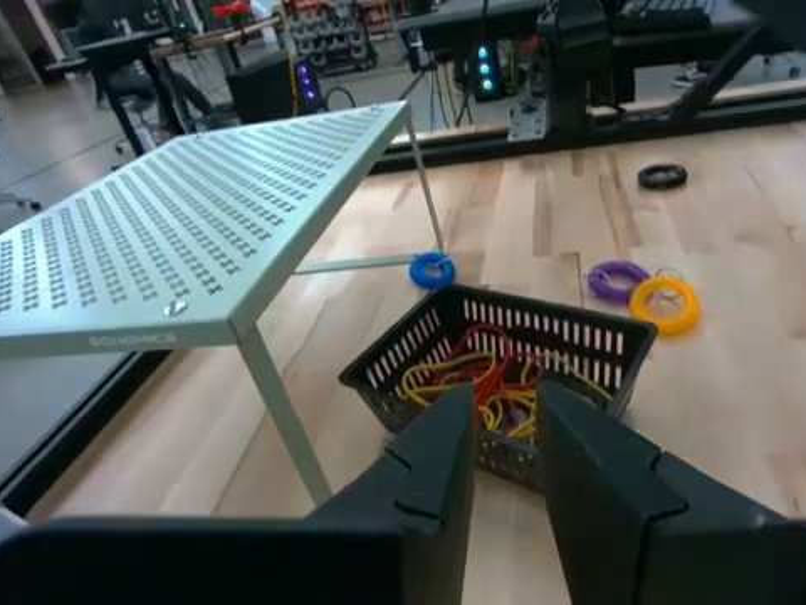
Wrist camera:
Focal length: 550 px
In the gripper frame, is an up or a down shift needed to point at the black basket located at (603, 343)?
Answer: down
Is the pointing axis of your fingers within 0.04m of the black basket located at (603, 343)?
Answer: no
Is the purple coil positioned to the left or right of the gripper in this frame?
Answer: right
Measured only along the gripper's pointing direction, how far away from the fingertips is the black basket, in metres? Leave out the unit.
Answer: 0.207
